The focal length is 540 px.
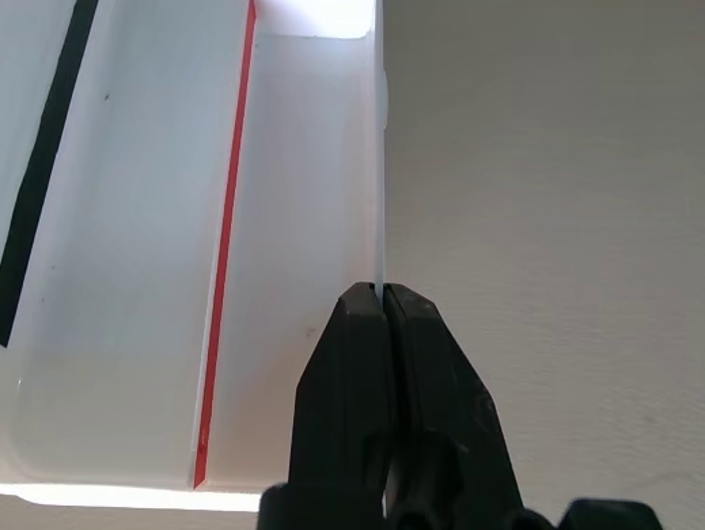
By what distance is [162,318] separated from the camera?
17.3cm

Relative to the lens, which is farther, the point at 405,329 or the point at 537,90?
the point at 537,90

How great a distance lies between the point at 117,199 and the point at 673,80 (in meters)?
0.18

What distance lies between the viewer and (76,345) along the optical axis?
169mm

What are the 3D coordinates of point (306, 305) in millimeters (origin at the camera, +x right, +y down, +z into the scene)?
(-15, 13, 173)

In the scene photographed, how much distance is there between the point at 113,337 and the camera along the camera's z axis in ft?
0.56

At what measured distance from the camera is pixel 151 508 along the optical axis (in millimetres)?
131

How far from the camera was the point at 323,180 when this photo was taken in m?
0.19

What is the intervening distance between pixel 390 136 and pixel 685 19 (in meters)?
0.10

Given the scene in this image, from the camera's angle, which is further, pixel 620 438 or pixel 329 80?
pixel 329 80

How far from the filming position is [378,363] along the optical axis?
11.1cm

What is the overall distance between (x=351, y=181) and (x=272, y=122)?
38mm

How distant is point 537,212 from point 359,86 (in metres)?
0.09

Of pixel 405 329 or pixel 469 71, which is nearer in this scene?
pixel 405 329

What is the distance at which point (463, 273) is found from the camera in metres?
0.15

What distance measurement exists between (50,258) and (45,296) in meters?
0.01

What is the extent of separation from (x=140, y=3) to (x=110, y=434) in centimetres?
16.4

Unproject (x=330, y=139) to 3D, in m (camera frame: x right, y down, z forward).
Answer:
(-0.008, -0.046, 0.198)

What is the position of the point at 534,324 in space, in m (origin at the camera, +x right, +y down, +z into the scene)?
(0.048, 0.016, 0.142)

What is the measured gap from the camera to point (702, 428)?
126mm

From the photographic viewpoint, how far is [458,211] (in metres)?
0.16
